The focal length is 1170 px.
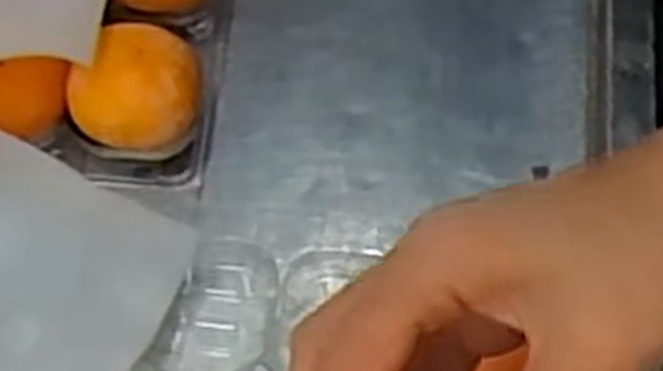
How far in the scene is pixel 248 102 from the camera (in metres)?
0.50

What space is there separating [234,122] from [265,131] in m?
0.01

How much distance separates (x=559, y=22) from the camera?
0.52 m

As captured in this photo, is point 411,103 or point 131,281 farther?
point 411,103

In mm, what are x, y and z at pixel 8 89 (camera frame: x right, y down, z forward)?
(-127, -38, 451)

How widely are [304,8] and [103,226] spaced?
15.2 centimetres

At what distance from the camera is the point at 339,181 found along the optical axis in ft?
1.58

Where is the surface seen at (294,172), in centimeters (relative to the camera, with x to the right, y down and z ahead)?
(-1.6, -0.6, 48.5)

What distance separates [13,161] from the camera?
422 millimetres

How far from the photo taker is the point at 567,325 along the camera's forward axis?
27.2 cm

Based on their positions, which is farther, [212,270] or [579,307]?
[212,270]

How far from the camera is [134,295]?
0.43 meters

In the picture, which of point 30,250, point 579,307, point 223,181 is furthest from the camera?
point 223,181

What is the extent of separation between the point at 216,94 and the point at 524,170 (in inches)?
5.32

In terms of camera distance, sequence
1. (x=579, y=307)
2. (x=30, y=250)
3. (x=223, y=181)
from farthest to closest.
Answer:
1. (x=223, y=181)
2. (x=30, y=250)
3. (x=579, y=307)

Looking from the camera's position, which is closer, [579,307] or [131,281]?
[579,307]

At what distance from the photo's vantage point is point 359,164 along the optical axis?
487mm

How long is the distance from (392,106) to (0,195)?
0.561 ft

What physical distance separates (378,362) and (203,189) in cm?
20.3

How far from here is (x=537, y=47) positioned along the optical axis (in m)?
0.51

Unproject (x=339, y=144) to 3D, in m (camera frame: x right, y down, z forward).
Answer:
(0.003, -0.017, 0.491)

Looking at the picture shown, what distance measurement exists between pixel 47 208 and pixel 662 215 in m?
0.23

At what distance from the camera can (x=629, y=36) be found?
483mm
